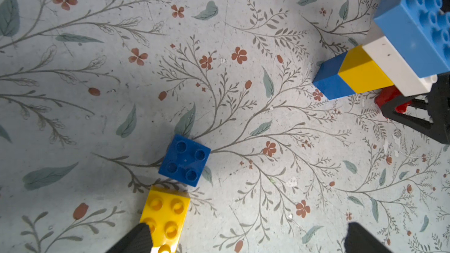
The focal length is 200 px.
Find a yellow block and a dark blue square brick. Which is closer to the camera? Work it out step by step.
Yellow block: pixel (362, 74), depth ≈ 18.8 cm
Dark blue square brick: pixel (187, 154), depth ≈ 16.4 cm
Compare the depths: 16.4 < 18.8
Closer: dark blue square brick
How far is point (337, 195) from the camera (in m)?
0.242
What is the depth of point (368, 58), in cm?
17.5
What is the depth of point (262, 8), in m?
0.223
